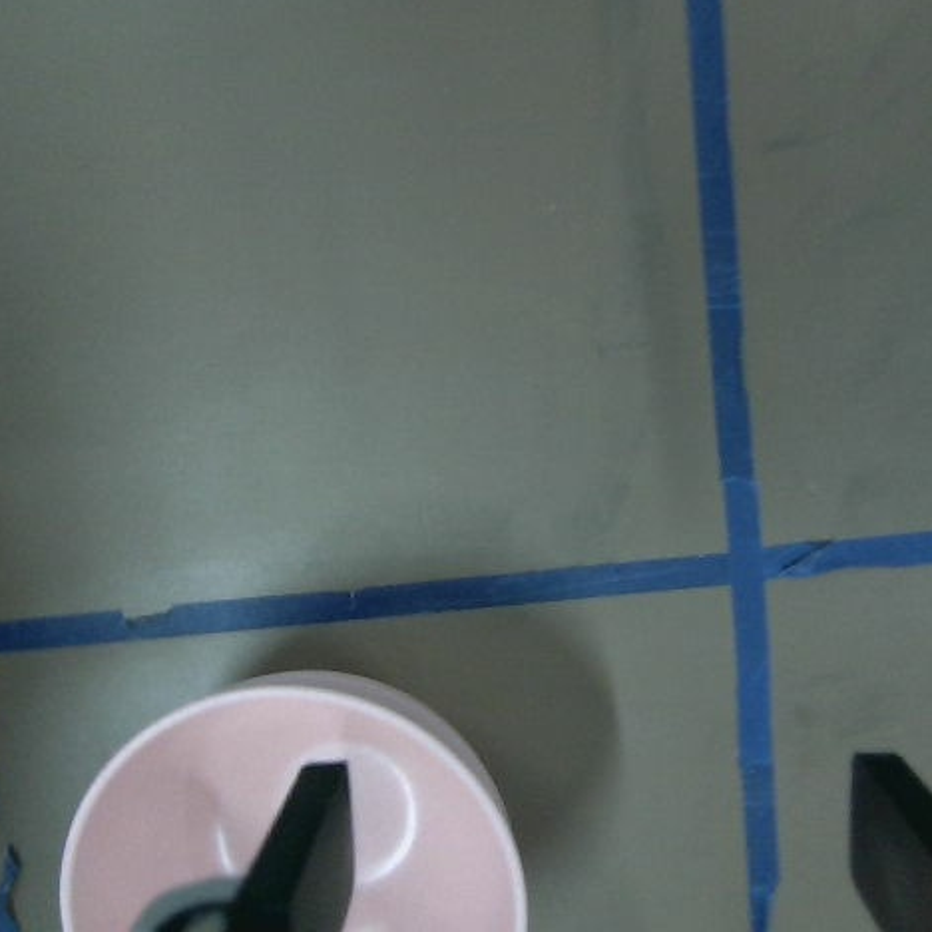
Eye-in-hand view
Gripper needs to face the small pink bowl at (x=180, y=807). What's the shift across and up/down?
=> 11.3 cm left, then 5.4 cm down
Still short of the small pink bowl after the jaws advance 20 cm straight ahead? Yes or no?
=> no
